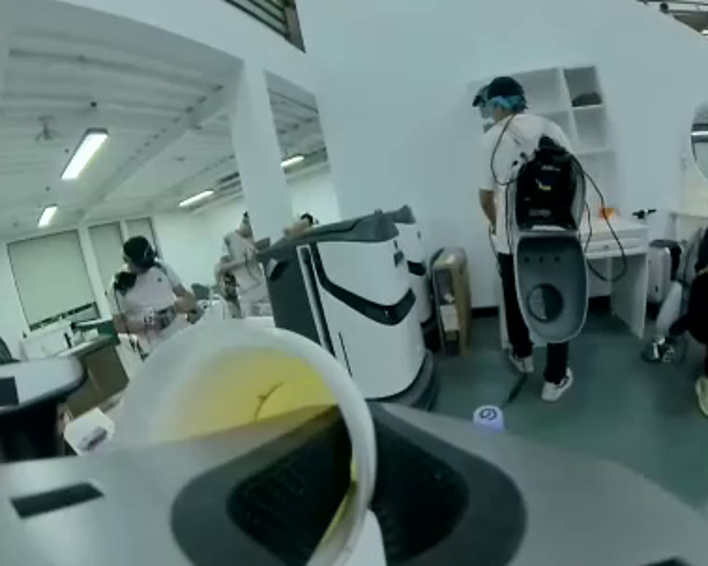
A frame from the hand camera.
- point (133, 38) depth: 0.98 metres
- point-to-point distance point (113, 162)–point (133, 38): 2.71 metres
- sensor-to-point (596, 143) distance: 1.47 metres
